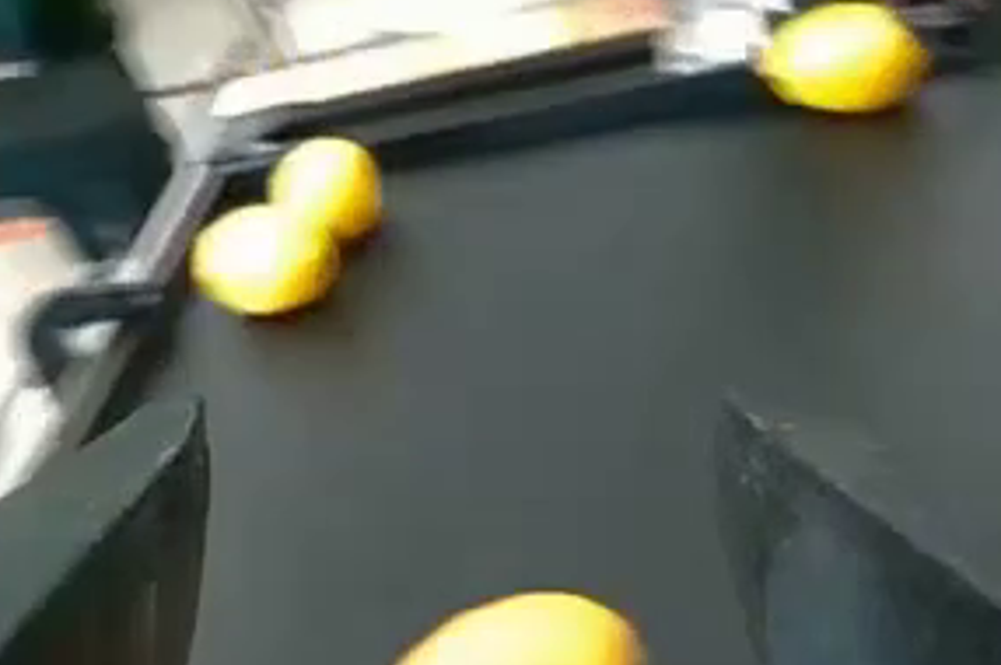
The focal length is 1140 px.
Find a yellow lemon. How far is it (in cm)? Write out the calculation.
Position in the image: (264, 253)
Edge pixels: (194, 260), (337, 260)
Apparent size = 337 - 194 = 143 px
Real size ≈ 7.7 cm
Depth = focal length * real size / apparent size = 1140 * 7.7 / 143 = 61.4 cm
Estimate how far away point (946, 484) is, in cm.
37.8
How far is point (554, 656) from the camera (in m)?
0.311
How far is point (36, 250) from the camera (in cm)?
278.2
